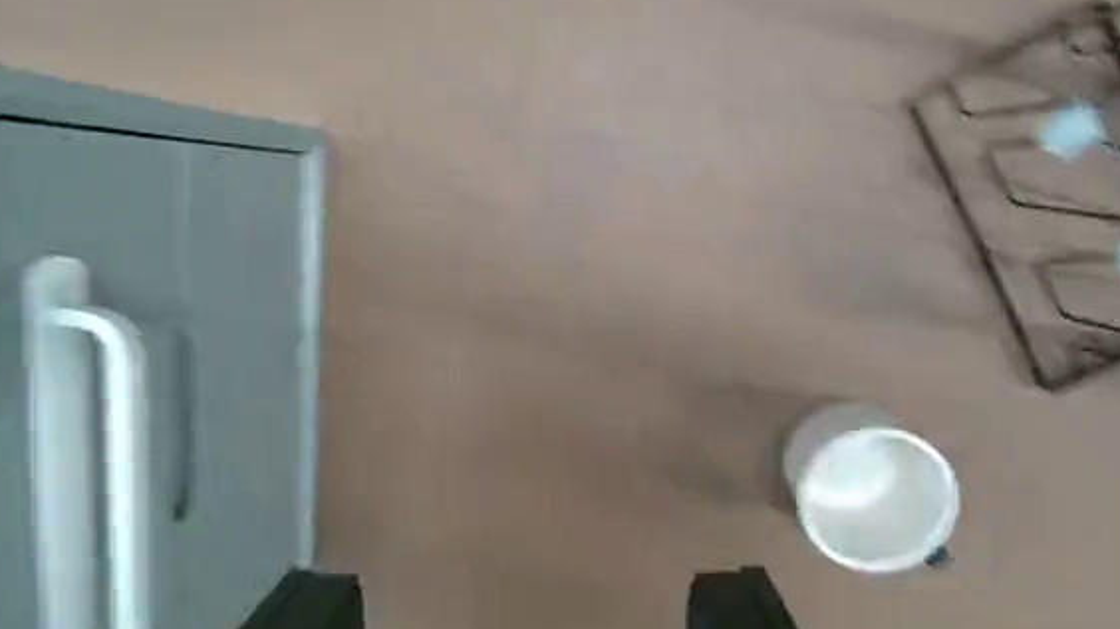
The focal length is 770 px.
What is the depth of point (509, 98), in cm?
53.6
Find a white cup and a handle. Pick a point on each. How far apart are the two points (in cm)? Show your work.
White cup: at (876, 493), depth ≈ 54.3 cm
Handle: at (126, 413), depth ≈ 31.9 cm
Offset in the image plane ≈ 40.8 cm
Depth offset = 54.3 - 31.9 = 22.4 cm
Straight-line distance = √(offset in the image plane² + depth offset²) = √(40.8² + 22.4²) = 46.5 cm
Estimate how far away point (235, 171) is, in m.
0.448
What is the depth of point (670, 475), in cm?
57.9
